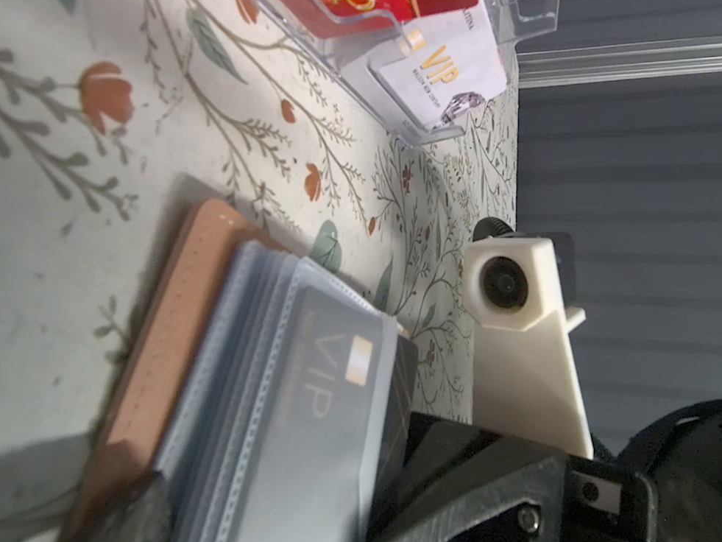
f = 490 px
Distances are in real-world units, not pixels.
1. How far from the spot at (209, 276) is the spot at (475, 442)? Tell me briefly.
Somewhere around 0.118 m.
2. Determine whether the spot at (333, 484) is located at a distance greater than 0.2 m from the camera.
No
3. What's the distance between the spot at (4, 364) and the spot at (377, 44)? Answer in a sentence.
The distance is about 0.132 m.
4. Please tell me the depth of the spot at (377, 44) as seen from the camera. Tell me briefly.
Looks like 0.164 m.
